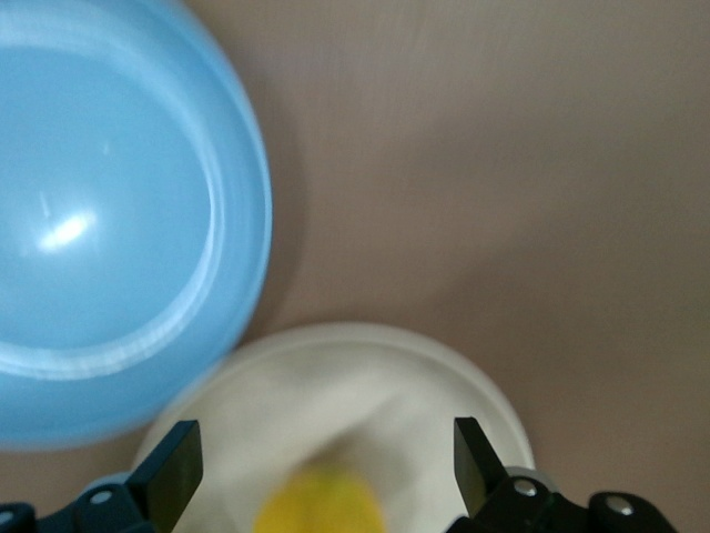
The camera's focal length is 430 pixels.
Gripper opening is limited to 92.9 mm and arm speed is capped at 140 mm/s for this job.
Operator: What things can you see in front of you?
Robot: I can see a blue plate or shallow bowl, a whitish plate, a blurry yellow object and two black gripper fingers.
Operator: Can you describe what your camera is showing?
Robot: It is a blurry close view of a blue dish beside an off-white dish with something yellow on it, on a brownish surface, with black gripper fingers at the bottom.
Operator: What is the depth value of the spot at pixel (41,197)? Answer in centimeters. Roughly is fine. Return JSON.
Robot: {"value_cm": 19}
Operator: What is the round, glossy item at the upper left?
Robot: A blue plate or shallow bowl.
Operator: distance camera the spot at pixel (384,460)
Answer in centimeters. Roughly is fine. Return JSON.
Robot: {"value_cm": 22}
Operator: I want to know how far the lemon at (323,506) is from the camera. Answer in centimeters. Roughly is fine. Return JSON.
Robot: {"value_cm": 20}
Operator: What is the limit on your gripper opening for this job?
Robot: My gripper opening is limited to 92.9 mm.
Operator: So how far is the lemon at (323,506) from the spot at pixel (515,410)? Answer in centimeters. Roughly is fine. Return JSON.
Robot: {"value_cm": 11}
